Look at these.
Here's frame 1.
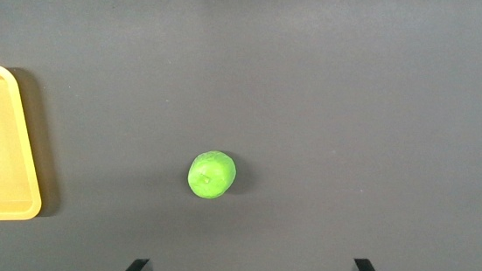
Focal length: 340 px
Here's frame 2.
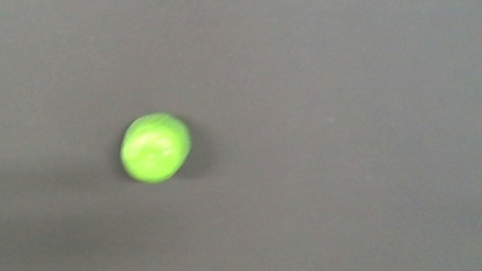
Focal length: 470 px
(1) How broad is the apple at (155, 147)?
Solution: About 72 millimetres, judging by the image.
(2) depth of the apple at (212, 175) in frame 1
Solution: It's about 526 millimetres away.
